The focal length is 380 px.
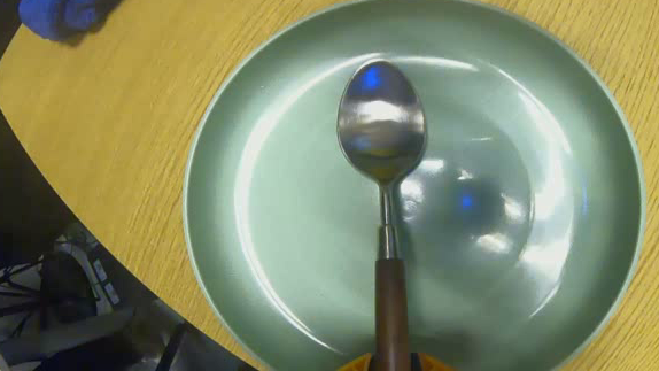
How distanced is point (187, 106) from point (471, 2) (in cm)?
17.1

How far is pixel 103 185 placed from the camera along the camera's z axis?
0.778 ft

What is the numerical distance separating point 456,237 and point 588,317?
0.239 ft

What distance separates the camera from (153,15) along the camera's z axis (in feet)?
0.805

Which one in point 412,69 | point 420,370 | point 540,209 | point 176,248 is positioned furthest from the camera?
point 176,248

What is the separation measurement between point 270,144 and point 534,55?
0.448 ft

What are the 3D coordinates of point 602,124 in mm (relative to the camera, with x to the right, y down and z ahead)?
(118, -34, 133)

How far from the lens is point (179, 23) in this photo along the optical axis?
234 mm

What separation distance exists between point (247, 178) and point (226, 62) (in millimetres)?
88

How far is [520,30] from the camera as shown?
144 millimetres

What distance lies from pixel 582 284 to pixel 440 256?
67mm

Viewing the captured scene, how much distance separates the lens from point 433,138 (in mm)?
167

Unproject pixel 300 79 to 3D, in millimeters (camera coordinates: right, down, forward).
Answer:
(-16, -60, 182)

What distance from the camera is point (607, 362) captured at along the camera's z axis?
5.11 inches

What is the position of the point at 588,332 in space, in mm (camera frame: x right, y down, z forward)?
(103, 68, 115)

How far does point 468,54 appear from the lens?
0.533ft

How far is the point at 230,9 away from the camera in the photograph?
220 millimetres

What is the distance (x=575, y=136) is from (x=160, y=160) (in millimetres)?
231

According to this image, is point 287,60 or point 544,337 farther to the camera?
point 287,60

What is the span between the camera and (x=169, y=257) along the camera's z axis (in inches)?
8.31

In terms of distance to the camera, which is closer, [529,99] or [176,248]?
[529,99]

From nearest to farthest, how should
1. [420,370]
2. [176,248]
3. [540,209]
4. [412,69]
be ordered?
[420,370] < [540,209] < [412,69] < [176,248]
